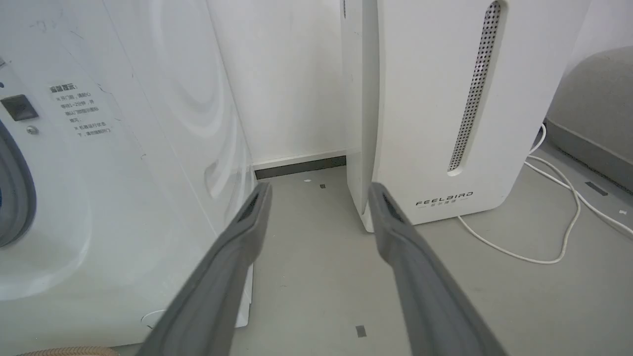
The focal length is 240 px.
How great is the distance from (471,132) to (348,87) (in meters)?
0.26

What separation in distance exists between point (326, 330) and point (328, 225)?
26.9 centimetres

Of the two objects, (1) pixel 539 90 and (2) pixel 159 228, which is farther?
(1) pixel 539 90

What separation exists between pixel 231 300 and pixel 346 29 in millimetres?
505

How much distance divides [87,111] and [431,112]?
46.2cm

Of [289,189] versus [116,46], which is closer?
[116,46]

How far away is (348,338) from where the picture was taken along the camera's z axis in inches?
18.10

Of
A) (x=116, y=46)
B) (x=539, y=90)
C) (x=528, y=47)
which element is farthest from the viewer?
(x=539, y=90)

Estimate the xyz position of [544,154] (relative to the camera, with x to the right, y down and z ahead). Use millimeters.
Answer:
(792, -76, 818)

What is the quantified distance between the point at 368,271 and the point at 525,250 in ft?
1.22

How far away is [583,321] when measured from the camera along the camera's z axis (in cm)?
42.9

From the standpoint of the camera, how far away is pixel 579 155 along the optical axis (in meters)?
0.74

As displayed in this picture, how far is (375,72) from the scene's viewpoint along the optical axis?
41.5 cm

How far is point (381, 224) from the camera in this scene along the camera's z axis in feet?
0.30

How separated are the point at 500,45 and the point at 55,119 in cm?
56.6

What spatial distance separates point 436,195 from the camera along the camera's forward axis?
22.33 inches

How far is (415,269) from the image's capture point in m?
0.07

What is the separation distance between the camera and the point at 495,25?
36.1 centimetres

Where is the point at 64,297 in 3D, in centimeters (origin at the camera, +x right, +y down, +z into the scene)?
(-37.2, 17.9, 33.7)

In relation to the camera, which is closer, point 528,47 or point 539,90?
point 528,47

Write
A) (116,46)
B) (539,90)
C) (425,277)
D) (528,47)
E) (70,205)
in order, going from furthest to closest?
(539,90), (528,47), (70,205), (116,46), (425,277)

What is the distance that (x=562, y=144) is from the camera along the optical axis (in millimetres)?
796

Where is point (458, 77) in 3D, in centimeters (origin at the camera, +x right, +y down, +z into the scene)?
(23.4, -16.3, 39.5)
